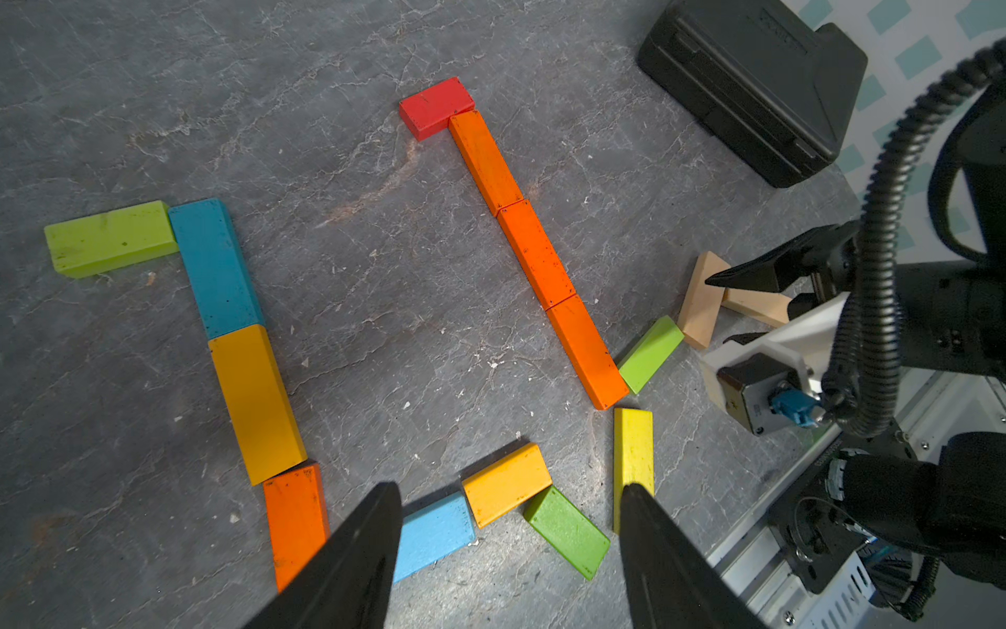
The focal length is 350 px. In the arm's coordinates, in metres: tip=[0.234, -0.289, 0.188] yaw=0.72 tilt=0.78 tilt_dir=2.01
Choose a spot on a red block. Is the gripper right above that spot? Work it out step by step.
Red block: pixel (427, 110)
Going straight down, the gripper lands at: (442, 445)
Gap right in the picture ≈ -0.027 m
Gap up in the picture ≈ 0.256 m
Picture right, in the arm's axes = (cos(yaw), sin(yaw)) = (cos(0.72), sin(0.72)) = (0.752, 0.659)
Picture up, in the arm's axes = (-sin(yaw), cos(yaw)) = (-0.659, 0.752)
Move = gap right × picture right + gap up × picture up = -0.027 × (0.752, 0.659) + 0.256 × (-0.659, 0.752) = (-0.189, 0.175) m
Target = tip + move = (0.234, -0.289) + (-0.189, 0.175) = (0.045, -0.114) m
Distance to move = √((-0.189)² + 0.175²) = 0.258 m
Lined up (within 0.02 m)? 0.258 ≥ 0.02, so no
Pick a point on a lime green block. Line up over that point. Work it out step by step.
Lime green block: pixel (99, 243)
Going straight down, the gripper lands at: (442, 445)
Gap right in the picture ≈ -0.218 m
Gap up in the picture ≈ 0.117 m
Picture right, in the arm's axes = (cos(yaw), sin(yaw)) = (cos(0.72), sin(0.72)) = (0.752, 0.659)
Picture up, in the arm's axes = (-sin(yaw), cos(yaw)) = (-0.659, 0.752)
Move = gap right × picture right + gap up × picture up = -0.218 × (0.752, 0.659) + 0.117 × (-0.659, 0.752) = (-0.241, -0.056) m
Target = tip + move = (0.234, -0.289) + (-0.241, -0.056) = (-0.007, -0.345) m
Distance to move = √((-0.241)² + (-0.056)²) = 0.247 m
Lined up before moving (within 0.02 m)? 0.247 ≥ 0.02, so no
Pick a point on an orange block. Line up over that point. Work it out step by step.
Orange block: pixel (584, 348)
Going straight down, the gripper lands at: (442, 445)
Gap right in the picture ≈ 0.112 m
Gap up in the picture ≈ 0.070 m
Picture right, in the arm's axes = (cos(yaw), sin(yaw)) = (cos(0.72), sin(0.72)) = (0.752, 0.659)
Picture up, in the arm's axes = (-sin(yaw), cos(yaw)) = (-0.659, 0.752)
Move = gap right × picture right + gap up × picture up = 0.112 × (0.752, 0.659) + 0.070 × (-0.659, 0.752) = (0.038, 0.126) m
Target = tip + move = (0.234, -0.289) + (0.038, 0.126) = (0.272, -0.163) m
Distance to move = √(0.038² + 0.126²) = 0.132 m
Lined up before moving (within 0.02 m)? 0.132 ≥ 0.02, so no
